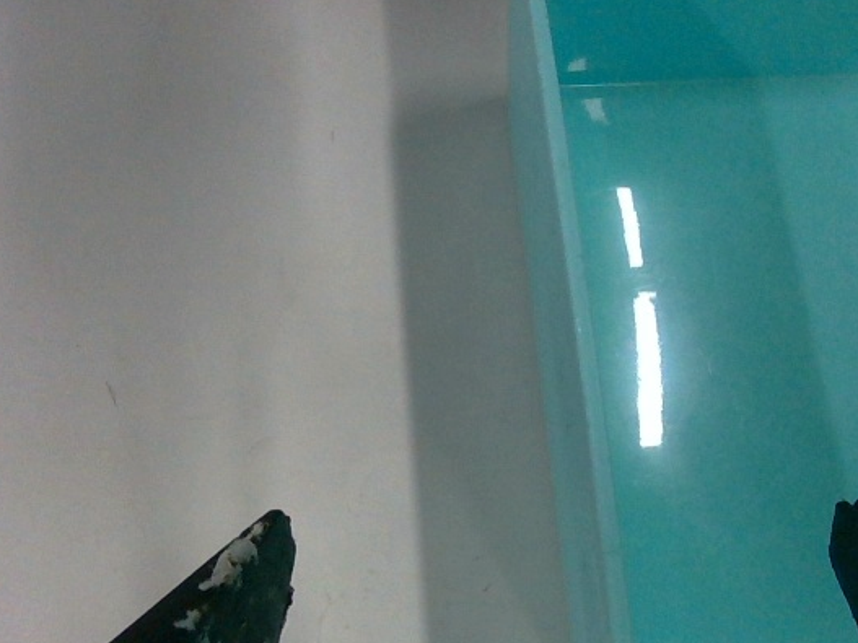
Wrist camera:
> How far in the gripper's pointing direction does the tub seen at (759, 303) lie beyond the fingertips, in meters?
0.138 meters
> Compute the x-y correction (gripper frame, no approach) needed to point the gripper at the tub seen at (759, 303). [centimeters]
Right 7.9 centimeters, down 2.3 centimeters
